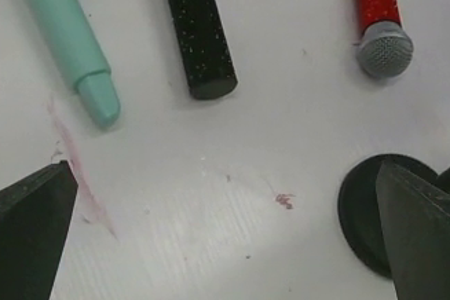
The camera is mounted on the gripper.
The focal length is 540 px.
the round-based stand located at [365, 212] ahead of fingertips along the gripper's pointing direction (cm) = 13.8
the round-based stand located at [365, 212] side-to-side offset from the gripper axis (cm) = right by 10.3
